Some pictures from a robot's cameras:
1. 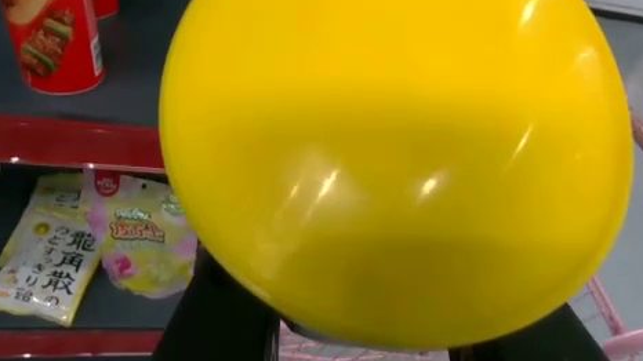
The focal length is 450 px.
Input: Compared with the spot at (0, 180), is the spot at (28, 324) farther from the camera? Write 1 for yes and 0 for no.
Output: 0
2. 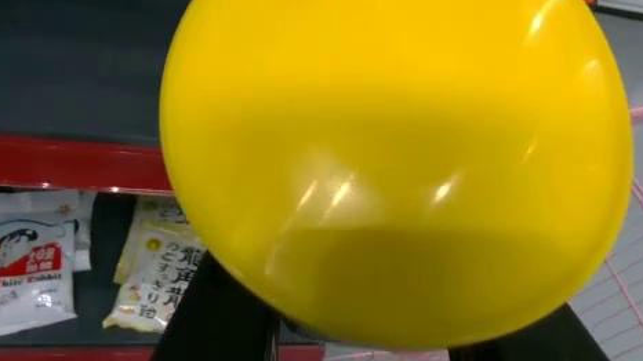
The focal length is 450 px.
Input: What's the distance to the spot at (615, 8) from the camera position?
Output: The distance from the camera to the spot at (615, 8) comes out to 3.485 metres.
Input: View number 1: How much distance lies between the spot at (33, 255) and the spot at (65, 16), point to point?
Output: The vector from the spot at (33, 255) to the spot at (65, 16) has a length of 0.498 metres.
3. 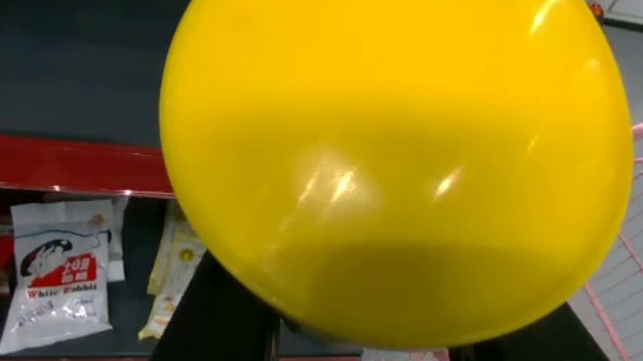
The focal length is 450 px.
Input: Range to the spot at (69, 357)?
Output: In camera coordinates, the spot at (69, 357) has a depth of 0.625 metres.
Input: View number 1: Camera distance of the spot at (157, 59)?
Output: The image puts the spot at (157, 59) at a depth of 0.449 metres.
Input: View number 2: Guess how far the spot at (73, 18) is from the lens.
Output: The camera is separated from the spot at (73, 18) by 0.462 metres.
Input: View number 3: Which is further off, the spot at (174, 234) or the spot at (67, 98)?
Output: Comparing the spot at (67, 98) and the spot at (174, 234), the more distant object is the spot at (174, 234).
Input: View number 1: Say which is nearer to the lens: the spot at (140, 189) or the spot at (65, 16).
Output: Between the spot at (65, 16) and the spot at (140, 189), the nearer to the camera turns out to be the spot at (65, 16).
